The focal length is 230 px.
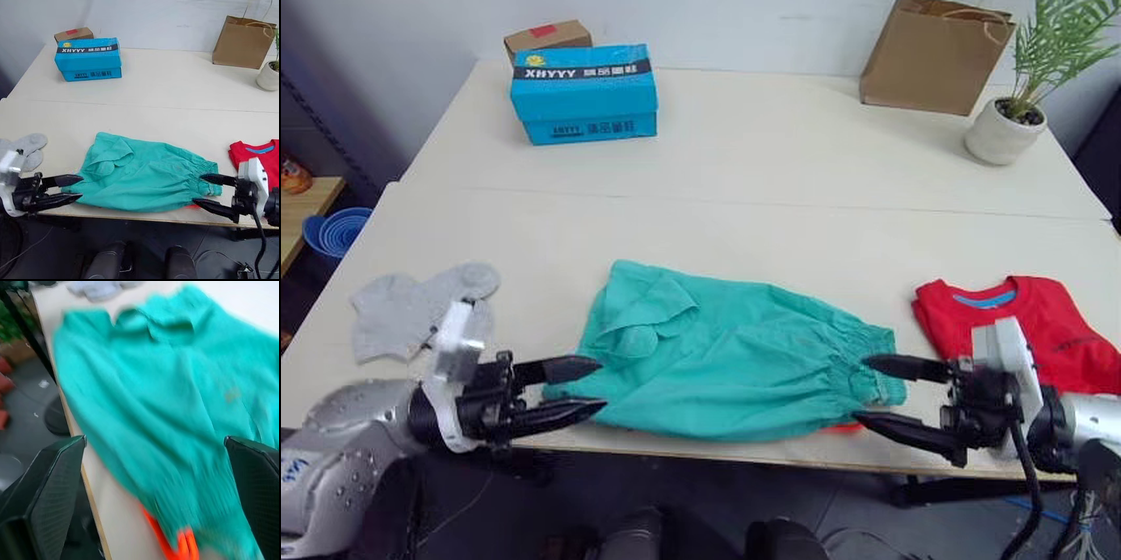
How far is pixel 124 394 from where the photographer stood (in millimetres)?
232

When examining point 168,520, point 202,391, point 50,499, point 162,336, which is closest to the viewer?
point 50,499

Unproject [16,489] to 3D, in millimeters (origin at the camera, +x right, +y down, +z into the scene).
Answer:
(-34, 19, 64)

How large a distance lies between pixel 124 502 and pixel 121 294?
39.1cm

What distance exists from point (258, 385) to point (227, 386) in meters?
0.03

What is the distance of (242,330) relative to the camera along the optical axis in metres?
0.26

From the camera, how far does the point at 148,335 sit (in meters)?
0.31

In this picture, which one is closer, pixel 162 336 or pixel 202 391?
pixel 202 391

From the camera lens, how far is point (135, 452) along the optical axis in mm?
195

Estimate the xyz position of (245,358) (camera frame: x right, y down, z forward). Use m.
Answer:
(0.112, -0.066, 0.238)

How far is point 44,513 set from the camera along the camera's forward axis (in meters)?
0.06

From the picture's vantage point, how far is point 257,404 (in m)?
0.19

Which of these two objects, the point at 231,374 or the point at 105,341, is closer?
the point at 231,374

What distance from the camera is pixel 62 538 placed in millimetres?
74

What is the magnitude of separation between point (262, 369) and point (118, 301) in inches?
11.88

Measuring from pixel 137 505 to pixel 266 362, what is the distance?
0.19m

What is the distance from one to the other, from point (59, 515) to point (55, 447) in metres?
0.02

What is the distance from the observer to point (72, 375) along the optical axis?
0.27 meters

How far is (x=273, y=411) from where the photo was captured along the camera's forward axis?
0.592ft

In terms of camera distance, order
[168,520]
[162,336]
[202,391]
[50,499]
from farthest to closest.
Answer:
[162,336]
[202,391]
[168,520]
[50,499]

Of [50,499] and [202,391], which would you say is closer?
[50,499]

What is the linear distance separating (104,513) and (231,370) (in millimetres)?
182

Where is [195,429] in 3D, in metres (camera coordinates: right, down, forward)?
(0.046, 0.007, 0.188)
